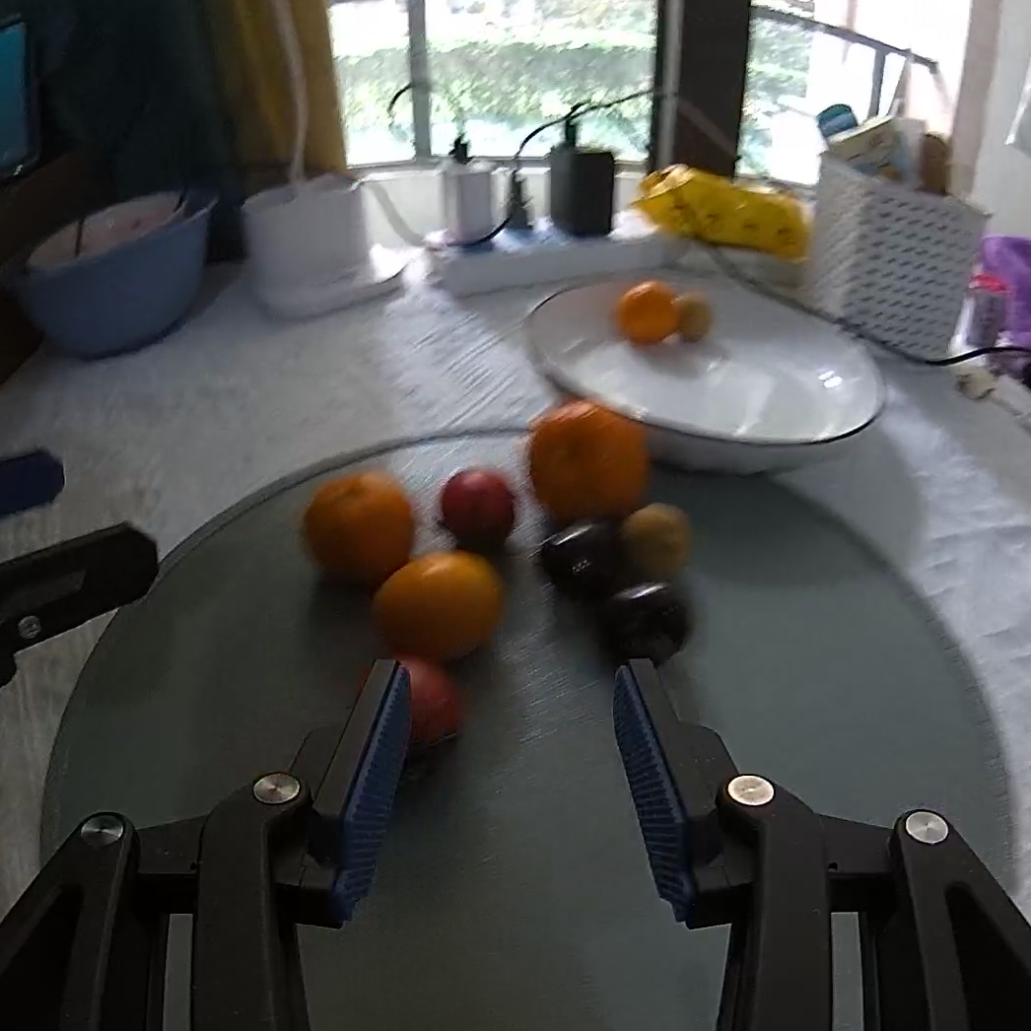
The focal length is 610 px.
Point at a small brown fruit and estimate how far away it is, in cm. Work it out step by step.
Position in the image: (655, 537)
Edge pixels: (643, 507), (678, 576)
Apparent size = √((678 - 643)² + (576 - 507)²) = 77 px
Real size ≈ 2.5 cm
Distance from the camera = focal length · real size / apparent size = 610 · 2.5 / 77 = 19.8 cm
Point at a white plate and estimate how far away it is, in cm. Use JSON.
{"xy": [767, 404], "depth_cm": 27.5}
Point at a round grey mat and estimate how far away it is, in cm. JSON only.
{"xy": [520, 956], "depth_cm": 11.7}
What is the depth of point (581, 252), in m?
0.399
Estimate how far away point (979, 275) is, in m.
0.339
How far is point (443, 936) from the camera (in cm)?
12.1
